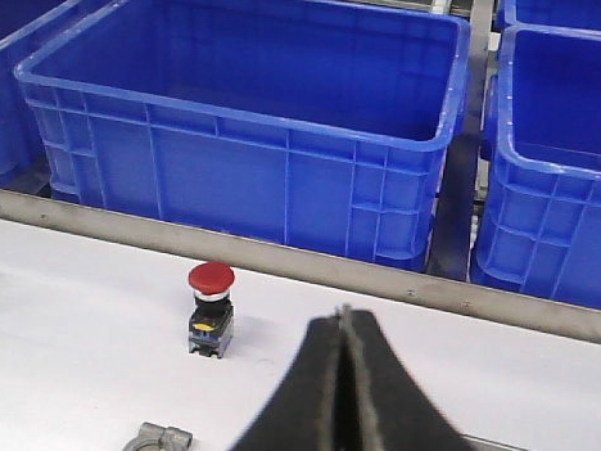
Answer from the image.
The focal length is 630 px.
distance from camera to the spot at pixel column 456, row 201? 70.7 centimeters
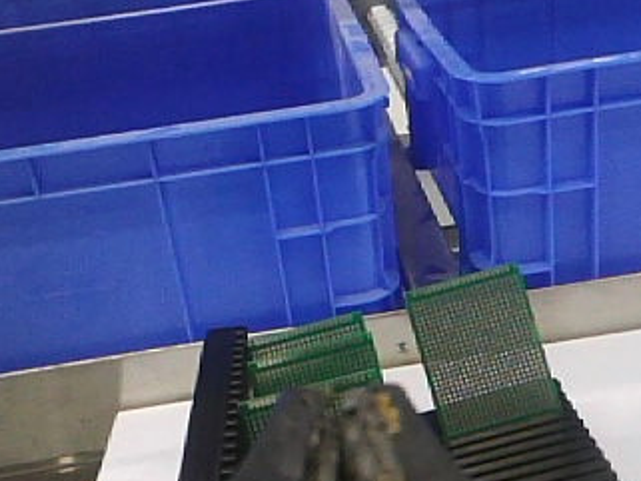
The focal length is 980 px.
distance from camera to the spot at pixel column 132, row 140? 56.1 centimeters
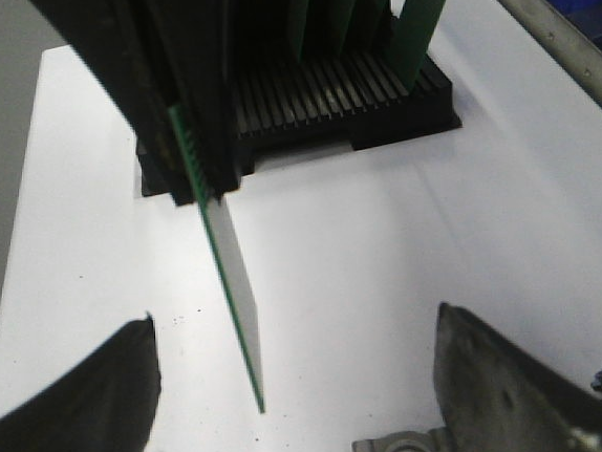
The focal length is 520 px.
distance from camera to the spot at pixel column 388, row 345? 31.8 centimeters
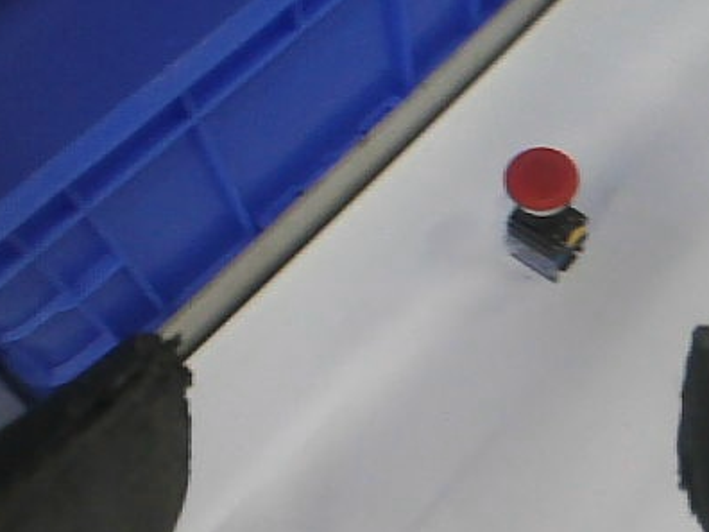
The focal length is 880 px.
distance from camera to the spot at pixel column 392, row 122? 53.1 centimeters
